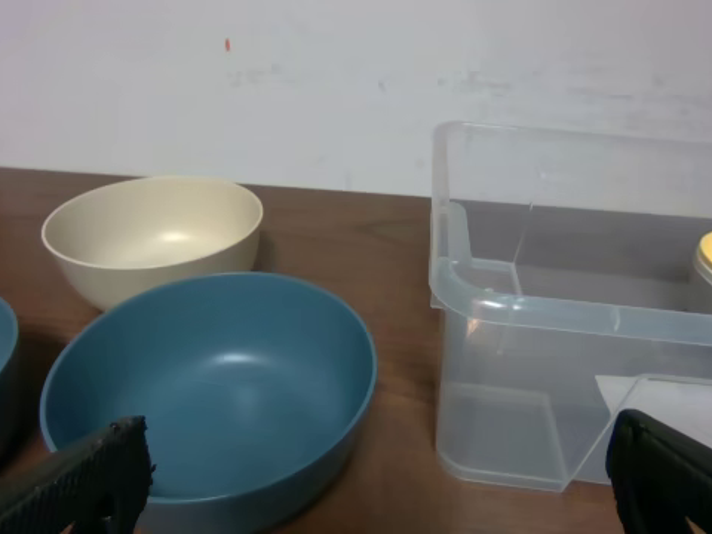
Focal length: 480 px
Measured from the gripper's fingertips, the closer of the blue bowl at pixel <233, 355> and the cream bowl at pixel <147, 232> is the blue bowl.
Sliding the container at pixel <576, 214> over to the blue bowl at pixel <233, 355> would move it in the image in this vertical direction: down.
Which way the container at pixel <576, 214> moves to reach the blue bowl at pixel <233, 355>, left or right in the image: left.
